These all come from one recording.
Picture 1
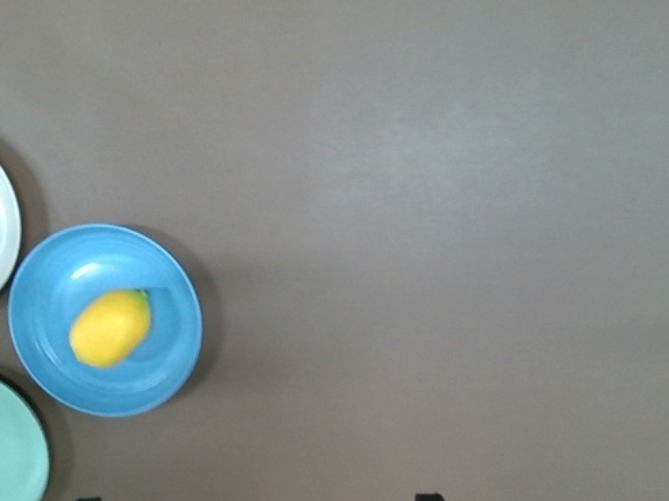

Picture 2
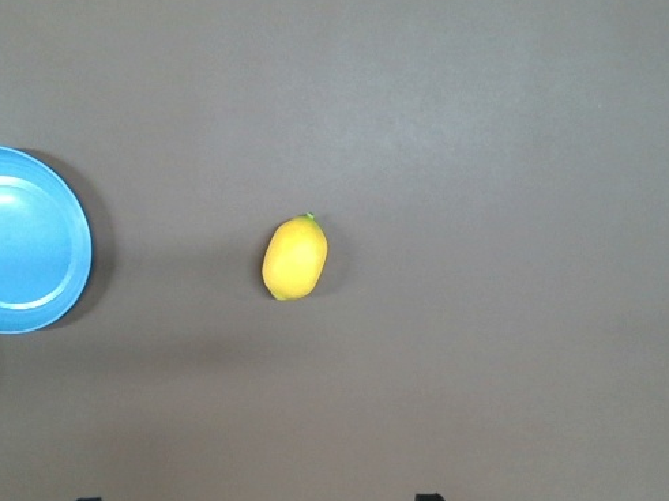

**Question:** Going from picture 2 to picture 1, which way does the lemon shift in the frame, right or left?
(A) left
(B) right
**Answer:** A

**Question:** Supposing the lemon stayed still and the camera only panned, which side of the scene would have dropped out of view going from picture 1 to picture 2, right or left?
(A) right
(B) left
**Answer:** A

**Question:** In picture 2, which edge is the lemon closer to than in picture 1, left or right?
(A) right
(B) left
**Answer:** A

